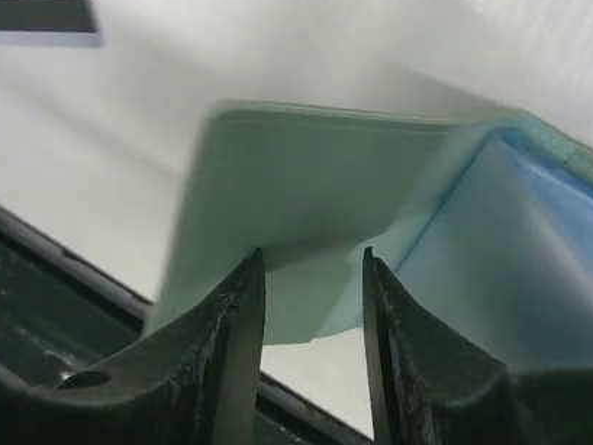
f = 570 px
Prompt: i need the depth for the spot at x=176, y=193
1. 228 mm
2. 675 mm
3. 132 mm
4. 392 mm
Response: 1

Prompt: Please identify which of the spot at x=206, y=350 and the spot at x=76, y=277 is nearest the camera.
1. the spot at x=76, y=277
2. the spot at x=206, y=350
Response: 2

Prompt: Please tell me the depth of the spot at x=334, y=28 as seen from the camera.
1. 157 mm
2. 96 mm
3. 58 mm
4. 258 mm
Response: 1

Prompt: In this picture, how far from the camera is the spot at x=408, y=368?
1. 77 mm
2. 41 mm
Response: 1

